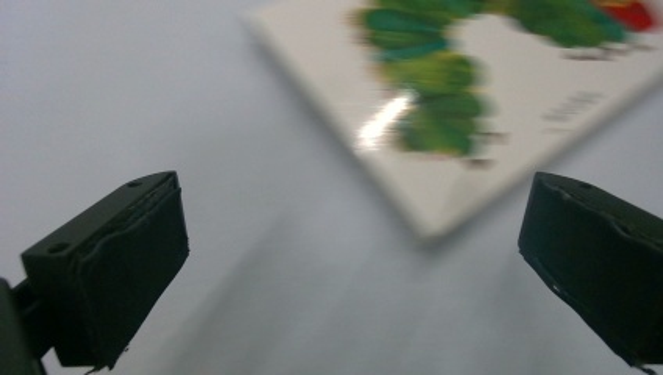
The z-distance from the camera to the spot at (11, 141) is 6 in.
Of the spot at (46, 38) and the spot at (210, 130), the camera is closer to the spot at (210, 130).
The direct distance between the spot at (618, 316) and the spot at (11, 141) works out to 8 in.
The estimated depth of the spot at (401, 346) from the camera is 4 in.
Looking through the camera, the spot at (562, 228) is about 3 in away.
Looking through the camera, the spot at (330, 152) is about 6 in away.
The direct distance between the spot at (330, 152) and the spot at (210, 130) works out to 2 in.
